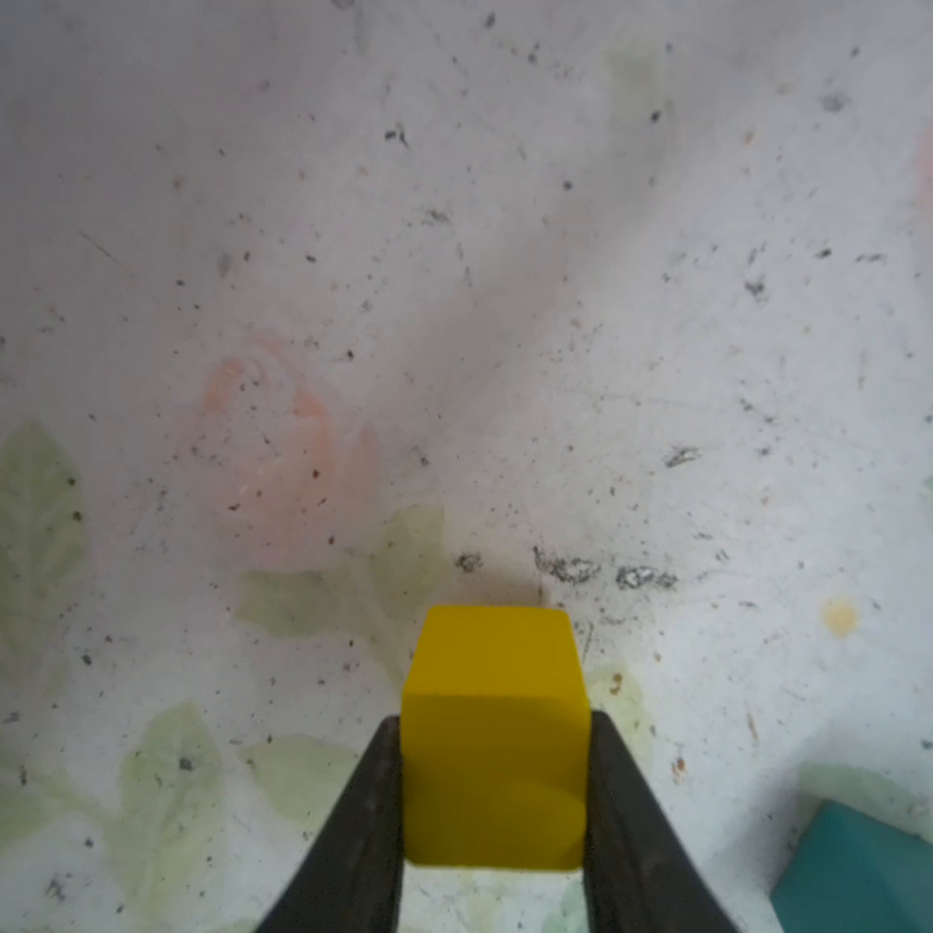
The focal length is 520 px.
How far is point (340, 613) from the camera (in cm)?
12.1
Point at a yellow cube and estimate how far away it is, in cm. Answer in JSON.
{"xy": [496, 714], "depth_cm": 8.1}
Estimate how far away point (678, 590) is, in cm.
11.6
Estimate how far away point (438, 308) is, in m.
0.110
